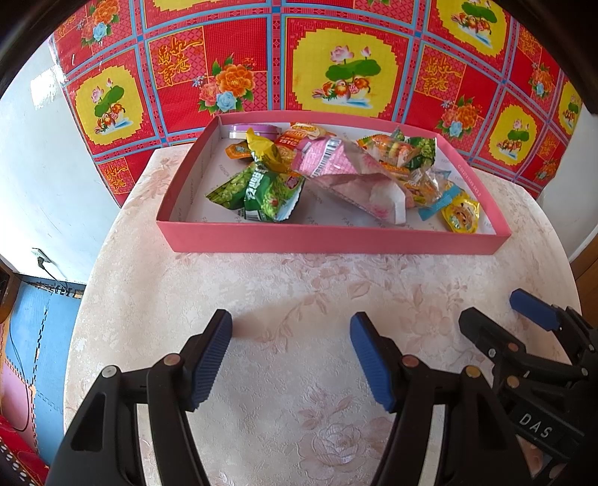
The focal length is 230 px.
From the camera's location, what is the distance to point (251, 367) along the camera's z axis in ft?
0.362

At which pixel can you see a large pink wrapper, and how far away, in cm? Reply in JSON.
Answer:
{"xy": [348, 176], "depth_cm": 11.0}

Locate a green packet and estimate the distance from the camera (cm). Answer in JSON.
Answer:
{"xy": [262, 193], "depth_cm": 13.7}

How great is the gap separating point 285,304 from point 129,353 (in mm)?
105

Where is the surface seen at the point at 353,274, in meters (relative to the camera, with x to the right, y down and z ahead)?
(0.041, 0.013, 0.143)

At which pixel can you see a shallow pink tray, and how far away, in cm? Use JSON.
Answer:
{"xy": [336, 241], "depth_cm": 13.8}

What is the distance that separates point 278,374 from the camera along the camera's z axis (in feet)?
0.356

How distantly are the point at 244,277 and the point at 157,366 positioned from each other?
8.2 cm

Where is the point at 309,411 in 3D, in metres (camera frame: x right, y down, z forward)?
(0.010, 0.080, 0.097)

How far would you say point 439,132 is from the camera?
0.736 feet

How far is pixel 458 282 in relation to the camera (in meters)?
0.140

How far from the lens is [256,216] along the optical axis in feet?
0.497

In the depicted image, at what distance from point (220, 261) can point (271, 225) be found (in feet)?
0.154

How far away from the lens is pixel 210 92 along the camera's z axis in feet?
0.643

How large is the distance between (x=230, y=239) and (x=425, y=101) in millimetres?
273

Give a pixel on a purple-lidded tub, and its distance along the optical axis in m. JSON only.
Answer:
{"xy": [267, 129], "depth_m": 0.185}

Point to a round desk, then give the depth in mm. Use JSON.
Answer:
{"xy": [299, 299], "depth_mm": 133}

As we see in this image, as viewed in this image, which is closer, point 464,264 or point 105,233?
point 464,264

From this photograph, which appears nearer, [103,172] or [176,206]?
[176,206]

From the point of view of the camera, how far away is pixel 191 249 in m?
0.146

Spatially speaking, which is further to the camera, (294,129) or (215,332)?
(294,129)

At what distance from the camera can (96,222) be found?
0.356 metres

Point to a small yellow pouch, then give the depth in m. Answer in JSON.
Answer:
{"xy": [462, 215], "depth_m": 0.152}
